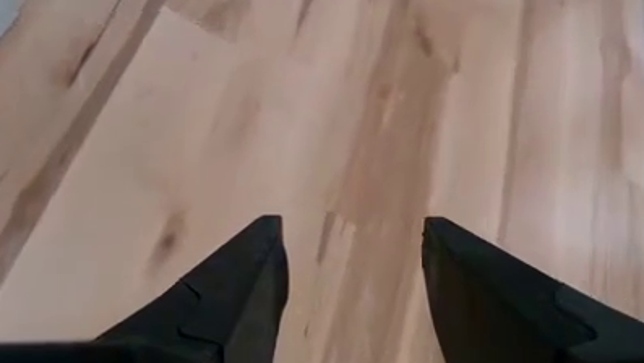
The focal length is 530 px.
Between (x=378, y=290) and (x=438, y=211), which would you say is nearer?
(x=378, y=290)

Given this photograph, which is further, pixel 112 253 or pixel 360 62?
pixel 360 62

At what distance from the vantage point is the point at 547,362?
64mm

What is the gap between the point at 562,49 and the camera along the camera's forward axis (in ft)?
1.319

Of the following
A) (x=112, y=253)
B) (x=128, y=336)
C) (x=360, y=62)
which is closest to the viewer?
(x=128, y=336)

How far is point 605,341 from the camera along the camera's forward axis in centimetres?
6.1

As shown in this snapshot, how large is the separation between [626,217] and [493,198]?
0.119 m

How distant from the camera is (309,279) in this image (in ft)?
0.827

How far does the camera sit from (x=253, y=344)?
0.257ft

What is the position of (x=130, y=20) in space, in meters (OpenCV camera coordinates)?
(-0.094, -0.079, 0.252)

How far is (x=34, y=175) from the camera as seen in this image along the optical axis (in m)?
0.212

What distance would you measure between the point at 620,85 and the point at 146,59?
1.206ft

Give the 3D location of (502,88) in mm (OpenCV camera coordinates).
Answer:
(122, -64, 357)

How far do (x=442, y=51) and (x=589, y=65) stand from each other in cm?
14.8

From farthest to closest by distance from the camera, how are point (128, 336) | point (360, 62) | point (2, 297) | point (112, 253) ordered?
point (360, 62) > point (112, 253) > point (2, 297) > point (128, 336)

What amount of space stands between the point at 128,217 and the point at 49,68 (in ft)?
0.250

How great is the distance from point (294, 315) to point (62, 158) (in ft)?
0.404

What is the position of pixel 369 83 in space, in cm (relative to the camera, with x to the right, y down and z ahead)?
(2.7, -5.8, 30.6)

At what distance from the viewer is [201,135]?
0.822ft

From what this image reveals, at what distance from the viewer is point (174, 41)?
0.259 metres

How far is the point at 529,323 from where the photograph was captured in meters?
0.067

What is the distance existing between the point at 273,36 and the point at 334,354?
16.8 cm

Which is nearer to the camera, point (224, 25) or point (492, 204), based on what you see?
point (224, 25)
